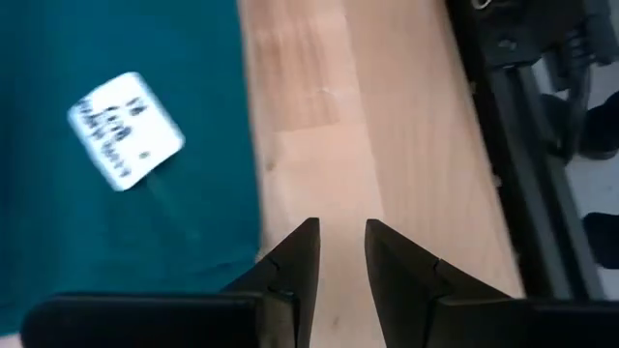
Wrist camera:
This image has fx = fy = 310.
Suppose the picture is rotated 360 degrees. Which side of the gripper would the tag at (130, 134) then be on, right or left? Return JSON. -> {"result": "left"}
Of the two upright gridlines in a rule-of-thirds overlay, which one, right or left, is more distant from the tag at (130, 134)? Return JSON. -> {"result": "right"}
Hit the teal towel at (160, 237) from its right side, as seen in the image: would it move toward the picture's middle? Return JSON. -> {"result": "no"}
